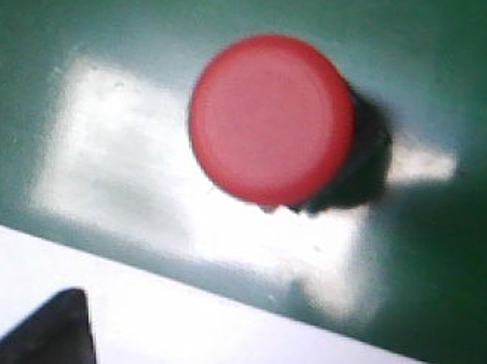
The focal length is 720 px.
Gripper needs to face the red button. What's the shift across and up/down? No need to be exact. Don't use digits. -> left: one centimetre, up: three centimetres
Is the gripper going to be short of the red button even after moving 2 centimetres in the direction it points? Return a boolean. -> true
